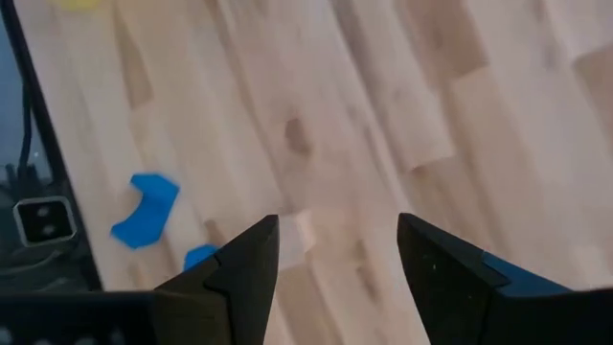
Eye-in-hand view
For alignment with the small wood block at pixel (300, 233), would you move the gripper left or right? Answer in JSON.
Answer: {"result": "left"}
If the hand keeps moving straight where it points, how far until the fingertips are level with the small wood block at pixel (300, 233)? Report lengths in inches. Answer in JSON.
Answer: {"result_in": 4.1}
